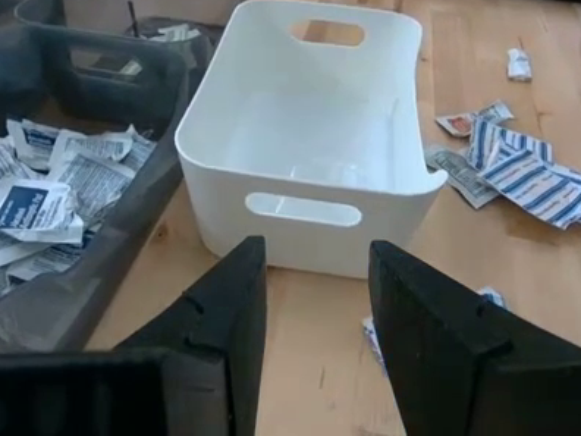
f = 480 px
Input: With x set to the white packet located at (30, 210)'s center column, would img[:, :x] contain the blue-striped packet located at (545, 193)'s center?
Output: No.
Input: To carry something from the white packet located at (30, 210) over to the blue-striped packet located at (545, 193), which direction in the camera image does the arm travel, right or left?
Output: Right.
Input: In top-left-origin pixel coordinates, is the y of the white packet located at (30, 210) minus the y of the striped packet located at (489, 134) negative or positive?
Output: Positive.
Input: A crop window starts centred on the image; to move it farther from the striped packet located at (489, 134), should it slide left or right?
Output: Left.
